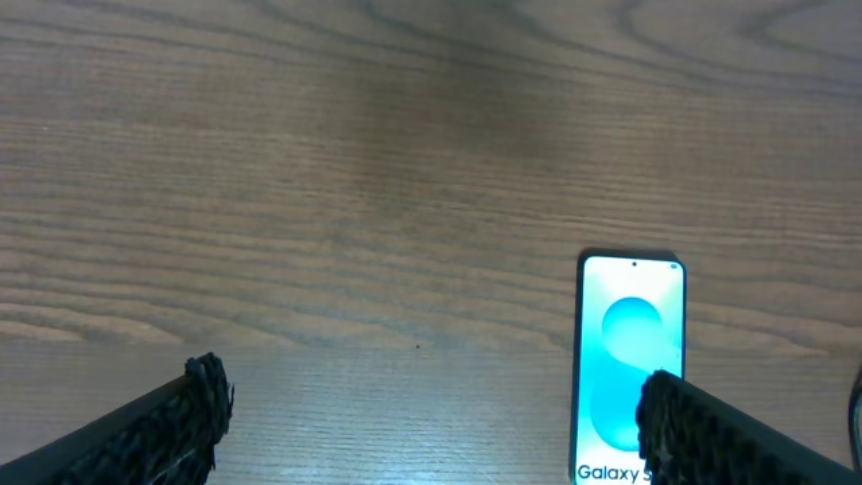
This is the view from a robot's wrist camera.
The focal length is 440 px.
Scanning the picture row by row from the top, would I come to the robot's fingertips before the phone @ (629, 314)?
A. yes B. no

B.

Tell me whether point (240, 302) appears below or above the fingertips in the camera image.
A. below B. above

B.

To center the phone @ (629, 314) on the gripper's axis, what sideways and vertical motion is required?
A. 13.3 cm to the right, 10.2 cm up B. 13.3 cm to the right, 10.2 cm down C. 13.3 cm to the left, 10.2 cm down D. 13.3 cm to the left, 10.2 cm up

B.

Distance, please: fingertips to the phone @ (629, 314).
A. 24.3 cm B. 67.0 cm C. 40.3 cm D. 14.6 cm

A.

